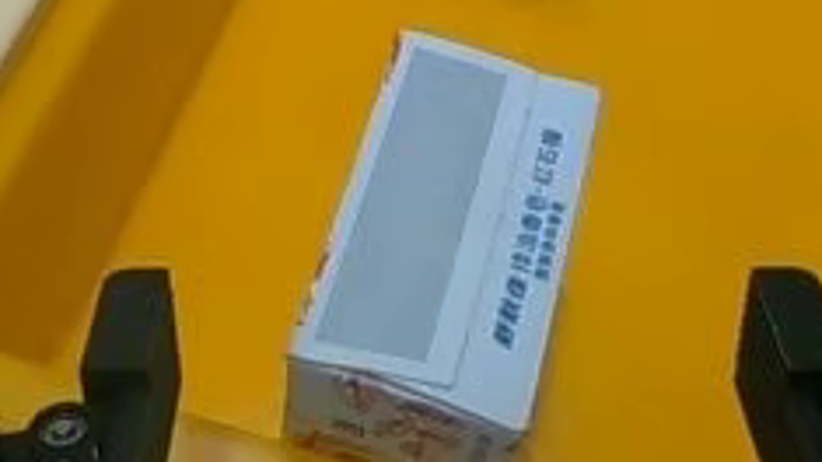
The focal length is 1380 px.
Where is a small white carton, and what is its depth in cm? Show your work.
Location: (414, 369)
Opposite edges: (334, 227), (553, 300)
Size in pixels = √((553 − 334)² + (300 − 227)²) = 231 px
True size ≈ 3.4 cm
Depth = focal length × true size / size in pixels = 1380 × 3.4 / 231 = 20.3 cm
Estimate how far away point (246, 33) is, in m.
0.352
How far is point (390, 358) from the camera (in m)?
0.193
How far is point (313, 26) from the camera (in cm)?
35.4
